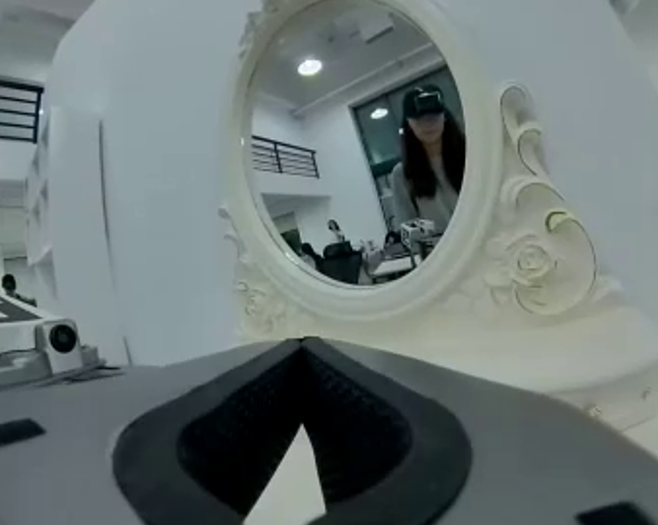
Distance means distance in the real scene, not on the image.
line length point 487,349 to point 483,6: 50.4 cm.
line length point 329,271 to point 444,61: 42.5 cm.
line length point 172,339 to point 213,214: 46.2 cm.
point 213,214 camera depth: 69.9 cm.
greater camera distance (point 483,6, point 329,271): Point 329,271.
